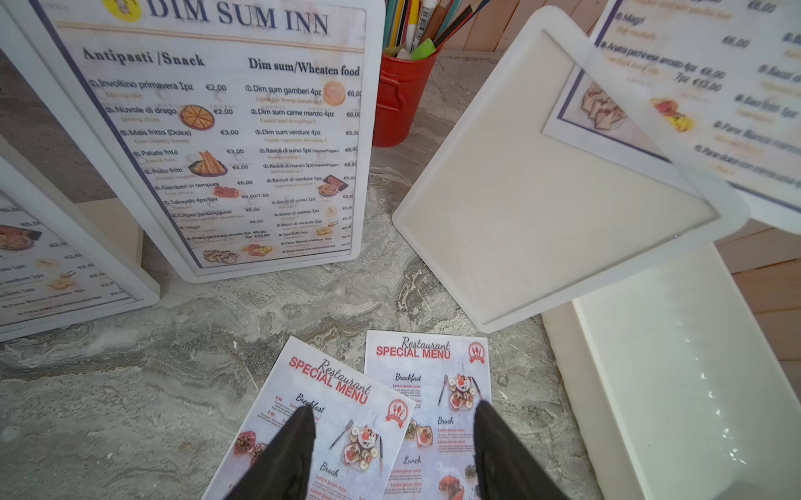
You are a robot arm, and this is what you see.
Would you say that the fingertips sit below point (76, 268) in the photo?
Yes.
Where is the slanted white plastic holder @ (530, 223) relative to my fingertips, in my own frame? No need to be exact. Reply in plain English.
Getting the fingertips onto the slanted white plastic holder @ (530, 223) requires moving 11 centimetres right, 1 centimetre up and 15 centimetres forward.
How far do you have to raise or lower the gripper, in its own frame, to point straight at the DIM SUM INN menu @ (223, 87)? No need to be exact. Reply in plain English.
In the gripper's frame, the vertical correction needed to align with the DIM SUM INN menu @ (223, 87) is 10 centimetres up.
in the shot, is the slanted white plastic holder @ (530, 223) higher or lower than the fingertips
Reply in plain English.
The slanted white plastic holder @ (530, 223) is higher in the shot.
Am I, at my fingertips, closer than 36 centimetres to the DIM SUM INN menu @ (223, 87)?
yes
